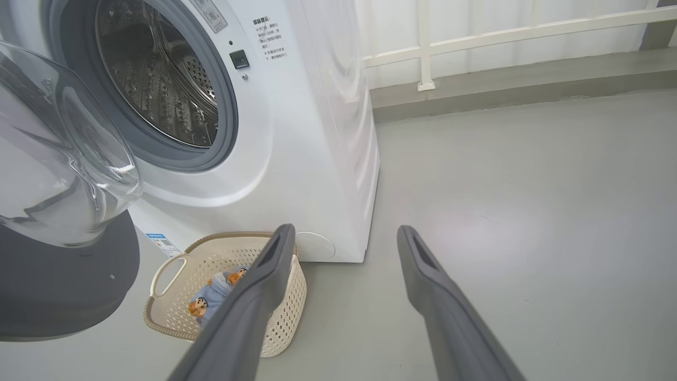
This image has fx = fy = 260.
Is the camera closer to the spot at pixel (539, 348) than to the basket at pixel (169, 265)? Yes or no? yes
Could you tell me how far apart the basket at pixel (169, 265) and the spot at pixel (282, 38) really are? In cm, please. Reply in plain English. Around 50.1 cm, point to point.
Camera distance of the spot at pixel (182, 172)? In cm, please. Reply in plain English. It's about 53.8 cm away.
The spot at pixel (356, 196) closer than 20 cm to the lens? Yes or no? no
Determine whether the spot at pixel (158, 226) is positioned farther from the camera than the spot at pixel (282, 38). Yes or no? yes
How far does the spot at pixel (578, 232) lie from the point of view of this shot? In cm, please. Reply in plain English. I'd estimate 54.2 cm.
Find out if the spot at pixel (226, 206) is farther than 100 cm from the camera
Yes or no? no
